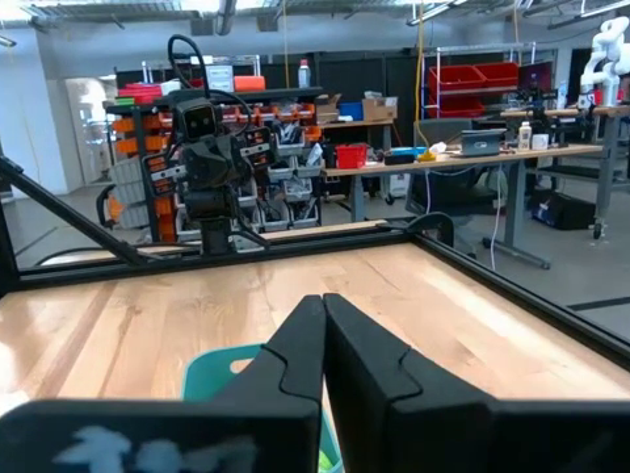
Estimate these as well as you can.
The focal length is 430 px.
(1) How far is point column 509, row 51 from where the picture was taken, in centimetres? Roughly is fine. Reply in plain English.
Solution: Measured from the camera, point column 509, row 51 is 497cm away.
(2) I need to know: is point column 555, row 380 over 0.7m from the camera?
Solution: No
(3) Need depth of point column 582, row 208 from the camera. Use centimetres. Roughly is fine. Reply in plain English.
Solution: From where the picture was taken, point column 582, row 208 is about 359cm away.
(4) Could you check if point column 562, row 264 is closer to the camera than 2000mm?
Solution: No
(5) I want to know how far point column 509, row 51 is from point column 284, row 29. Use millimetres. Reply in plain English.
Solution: The real-world distance between point column 509, row 51 and point column 284, row 29 is approximately 2549mm.
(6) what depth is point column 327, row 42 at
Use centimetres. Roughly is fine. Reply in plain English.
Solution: From the viewpoint of this photo, point column 327, row 42 is 482cm away.
